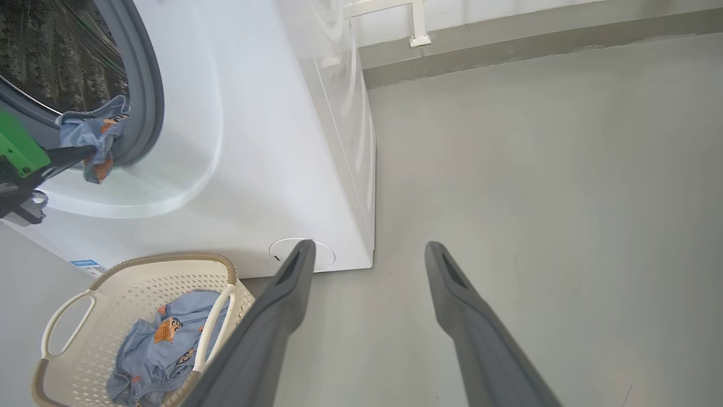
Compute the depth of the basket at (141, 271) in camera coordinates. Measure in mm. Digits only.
458
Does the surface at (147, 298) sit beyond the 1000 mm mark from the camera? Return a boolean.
false
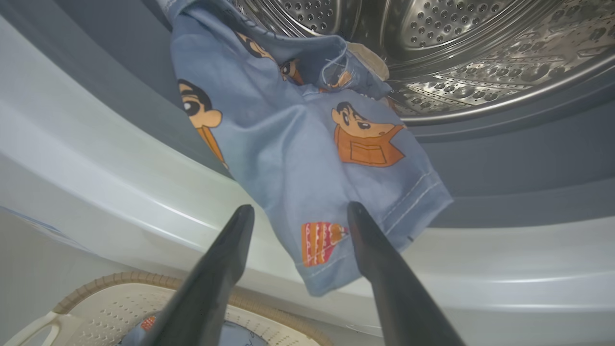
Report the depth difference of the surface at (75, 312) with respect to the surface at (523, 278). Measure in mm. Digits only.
75
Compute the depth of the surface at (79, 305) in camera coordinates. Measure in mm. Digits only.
198
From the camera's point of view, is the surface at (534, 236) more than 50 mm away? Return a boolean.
true
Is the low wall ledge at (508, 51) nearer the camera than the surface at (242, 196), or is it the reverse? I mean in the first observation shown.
surface at (242, 196)
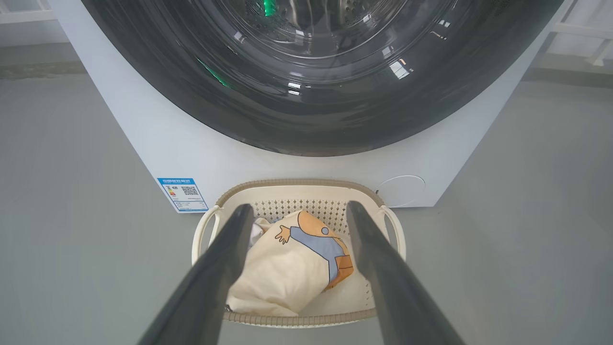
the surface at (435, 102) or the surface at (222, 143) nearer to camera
surface at (435, 102)
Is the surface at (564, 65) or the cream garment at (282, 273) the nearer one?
cream garment at (282, 273)
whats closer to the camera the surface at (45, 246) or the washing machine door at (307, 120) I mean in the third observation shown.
washing machine door at (307, 120)
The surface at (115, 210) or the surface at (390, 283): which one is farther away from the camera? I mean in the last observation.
surface at (115, 210)
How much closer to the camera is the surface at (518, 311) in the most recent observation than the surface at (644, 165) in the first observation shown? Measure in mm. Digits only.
104
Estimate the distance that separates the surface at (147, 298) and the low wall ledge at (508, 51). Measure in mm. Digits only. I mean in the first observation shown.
1143
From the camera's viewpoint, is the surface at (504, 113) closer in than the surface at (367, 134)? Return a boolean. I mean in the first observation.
false
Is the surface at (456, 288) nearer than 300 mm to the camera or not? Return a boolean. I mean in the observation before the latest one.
true
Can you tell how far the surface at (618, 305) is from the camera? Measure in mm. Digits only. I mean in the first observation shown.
354
